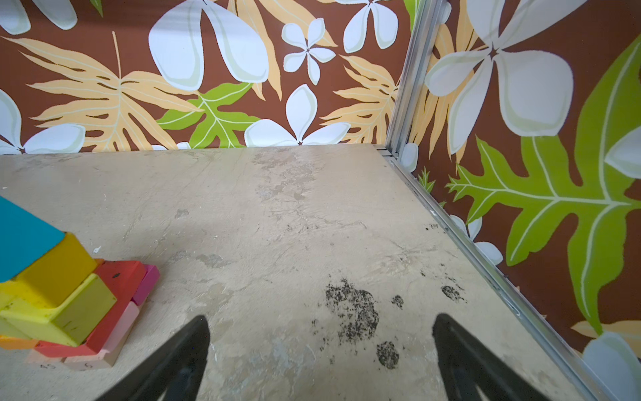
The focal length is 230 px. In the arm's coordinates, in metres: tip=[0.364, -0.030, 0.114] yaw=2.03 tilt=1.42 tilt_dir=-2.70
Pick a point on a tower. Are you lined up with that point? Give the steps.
Tower: pixel (62, 295)
Spot straight below the gripper: below the picture
Error right in the picture: about -0.139 m
Error up in the picture: about 0.028 m
Picture right, in the arm's axes = (cos(yaw), sin(yaw)) = (cos(2.03), sin(2.03)) = (-0.443, 0.896)
Picture up, in the arm's axes = (-sin(yaw), cos(yaw)) = (-0.896, -0.443)
Move = error right * picture right + error up * picture up = -0.139 * (-0.443, 0.896) + 0.028 * (-0.896, -0.443) = (0.036, -0.137) m
Goal = tip + move = (0.364, -0.030) + (0.036, -0.137) = (0.400, -0.167) m
Length of the move = sqrt(0.036^2 + (-0.137)^2) = 0.142 m
Lined up (within 0.02 m)? 0.142 >= 0.02, so no
